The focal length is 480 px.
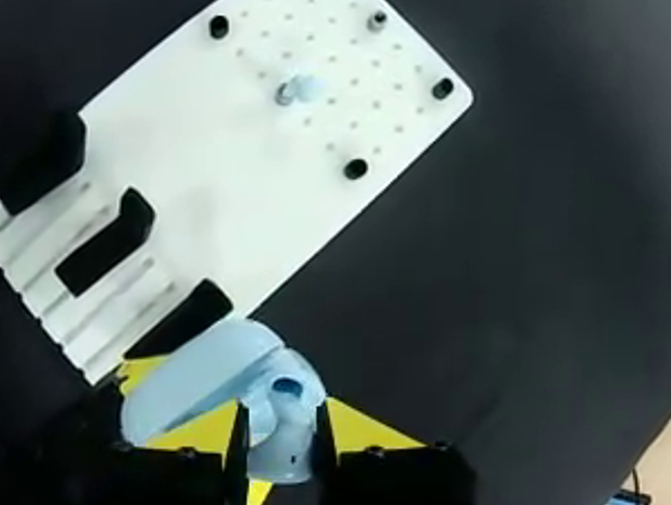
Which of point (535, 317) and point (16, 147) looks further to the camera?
point (535, 317)

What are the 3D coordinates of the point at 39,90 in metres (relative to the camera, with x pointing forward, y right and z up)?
(0.247, -0.187, 0.103)

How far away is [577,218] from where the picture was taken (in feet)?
1.024

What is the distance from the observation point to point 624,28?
0.334 meters

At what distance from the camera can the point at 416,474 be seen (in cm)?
8.6

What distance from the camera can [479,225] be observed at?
29.6 centimetres

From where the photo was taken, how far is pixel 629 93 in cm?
32.9

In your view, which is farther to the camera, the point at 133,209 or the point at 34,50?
the point at 34,50

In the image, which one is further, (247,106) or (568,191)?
(568,191)

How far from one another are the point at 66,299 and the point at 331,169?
0.173 m

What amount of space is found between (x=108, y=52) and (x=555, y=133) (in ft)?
1.016

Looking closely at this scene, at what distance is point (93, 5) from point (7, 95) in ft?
0.271

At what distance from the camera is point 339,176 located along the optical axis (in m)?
0.274

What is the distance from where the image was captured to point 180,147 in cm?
25.7

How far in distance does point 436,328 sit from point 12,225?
0.876 feet

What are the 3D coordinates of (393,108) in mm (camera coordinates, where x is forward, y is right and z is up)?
(282, 37, 88)

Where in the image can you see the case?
[196,375]

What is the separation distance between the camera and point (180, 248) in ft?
0.840
